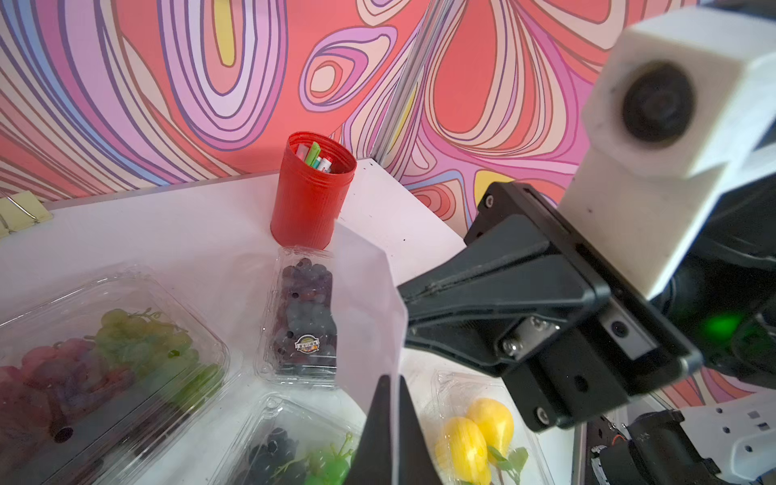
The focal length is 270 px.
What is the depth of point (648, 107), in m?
0.09
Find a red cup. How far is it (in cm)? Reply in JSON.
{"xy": [311, 194], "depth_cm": 39.9}
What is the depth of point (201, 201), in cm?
45.3
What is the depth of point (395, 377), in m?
0.09
